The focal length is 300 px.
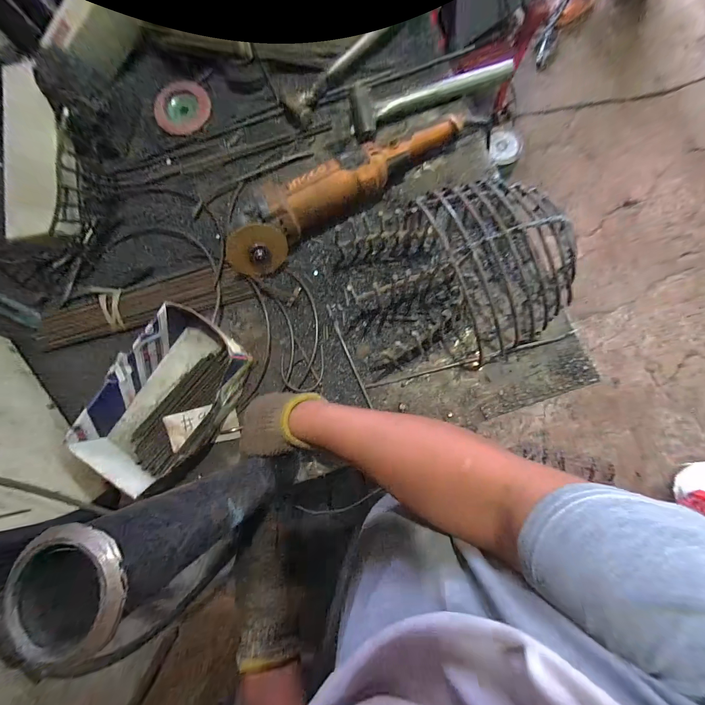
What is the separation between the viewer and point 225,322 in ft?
1.49

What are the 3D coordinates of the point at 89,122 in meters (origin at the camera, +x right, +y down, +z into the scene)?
(-0.404, -0.353, 0.456)

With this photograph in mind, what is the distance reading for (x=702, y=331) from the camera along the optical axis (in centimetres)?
124.3

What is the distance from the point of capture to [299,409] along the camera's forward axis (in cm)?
32.5

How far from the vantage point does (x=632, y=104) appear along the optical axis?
1.40 m

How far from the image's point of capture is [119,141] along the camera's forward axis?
1.595ft

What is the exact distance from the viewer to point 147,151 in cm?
50.3

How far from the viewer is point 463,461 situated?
241 millimetres

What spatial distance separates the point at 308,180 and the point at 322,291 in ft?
0.49

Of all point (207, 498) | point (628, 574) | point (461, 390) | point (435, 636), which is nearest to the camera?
point (628, 574)

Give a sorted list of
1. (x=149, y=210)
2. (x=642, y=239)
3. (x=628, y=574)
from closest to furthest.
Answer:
(x=628, y=574)
(x=149, y=210)
(x=642, y=239)

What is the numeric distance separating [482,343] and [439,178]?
26.4cm

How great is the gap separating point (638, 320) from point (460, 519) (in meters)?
1.50

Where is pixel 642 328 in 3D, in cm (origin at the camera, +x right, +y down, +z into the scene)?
(119.3, -9.7, 121.8)

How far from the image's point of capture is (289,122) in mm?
493

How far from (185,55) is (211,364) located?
0.53 metres

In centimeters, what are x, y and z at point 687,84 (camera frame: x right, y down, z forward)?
(153.3, -122.7, 135.6)

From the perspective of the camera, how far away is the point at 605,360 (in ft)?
4.11

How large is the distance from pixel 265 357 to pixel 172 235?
262mm

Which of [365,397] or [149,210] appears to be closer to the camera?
[365,397]

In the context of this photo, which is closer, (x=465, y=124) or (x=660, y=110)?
(x=465, y=124)

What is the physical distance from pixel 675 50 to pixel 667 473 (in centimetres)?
188.6

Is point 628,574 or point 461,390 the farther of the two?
point 461,390
